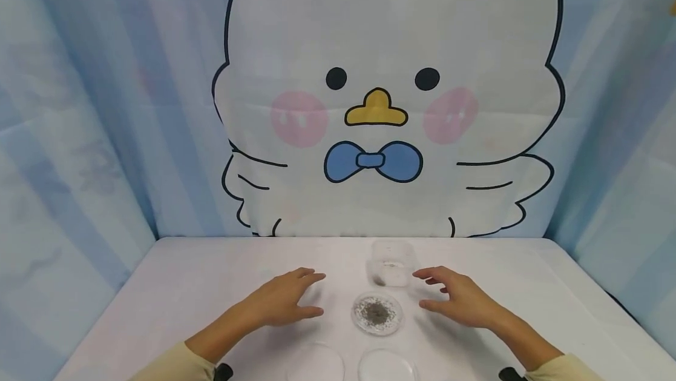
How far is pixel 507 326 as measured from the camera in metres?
0.414

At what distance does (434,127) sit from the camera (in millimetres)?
593

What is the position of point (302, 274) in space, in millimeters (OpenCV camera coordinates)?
(-64, 166, 513)

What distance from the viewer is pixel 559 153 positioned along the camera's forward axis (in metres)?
0.633

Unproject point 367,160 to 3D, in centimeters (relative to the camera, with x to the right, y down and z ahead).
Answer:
(6.5, -7.3, 65.4)

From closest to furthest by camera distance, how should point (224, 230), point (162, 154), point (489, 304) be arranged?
point (489, 304) → point (162, 154) → point (224, 230)

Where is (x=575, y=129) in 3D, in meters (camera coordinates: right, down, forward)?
(0.461, -0.129, 0.610)

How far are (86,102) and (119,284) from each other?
0.384 meters

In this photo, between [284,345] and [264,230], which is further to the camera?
[264,230]

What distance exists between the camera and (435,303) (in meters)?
0.486

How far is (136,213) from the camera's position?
642mm

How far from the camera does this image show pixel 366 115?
0.594 meters

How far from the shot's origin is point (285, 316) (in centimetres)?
42.0

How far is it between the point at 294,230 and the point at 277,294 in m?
0.294

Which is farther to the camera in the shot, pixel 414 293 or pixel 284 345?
pixel 414 293

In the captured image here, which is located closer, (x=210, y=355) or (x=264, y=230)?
(x=210, y=355)

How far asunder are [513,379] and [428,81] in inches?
21.07

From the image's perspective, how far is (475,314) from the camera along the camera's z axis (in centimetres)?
43.6

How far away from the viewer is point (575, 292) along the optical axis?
63.6 cm

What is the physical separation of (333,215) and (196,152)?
0.339m

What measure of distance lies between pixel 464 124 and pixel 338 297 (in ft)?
1.502

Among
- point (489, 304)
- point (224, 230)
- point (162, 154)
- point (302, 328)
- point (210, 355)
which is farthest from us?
point (224, 230)

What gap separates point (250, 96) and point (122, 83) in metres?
0.221
